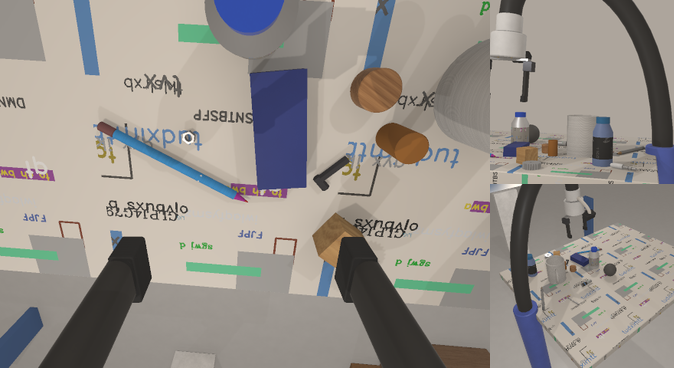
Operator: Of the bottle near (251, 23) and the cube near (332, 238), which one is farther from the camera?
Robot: the cube
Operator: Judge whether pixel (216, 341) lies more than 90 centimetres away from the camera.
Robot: yes
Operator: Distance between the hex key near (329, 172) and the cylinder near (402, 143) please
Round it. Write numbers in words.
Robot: six centimetres
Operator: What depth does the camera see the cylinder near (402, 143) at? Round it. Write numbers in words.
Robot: twenty centimetres
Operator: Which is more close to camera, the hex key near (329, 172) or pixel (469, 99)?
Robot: pixel (469, 99)
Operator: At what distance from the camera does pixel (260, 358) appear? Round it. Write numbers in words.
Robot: one hundred sixty-nine centimetres
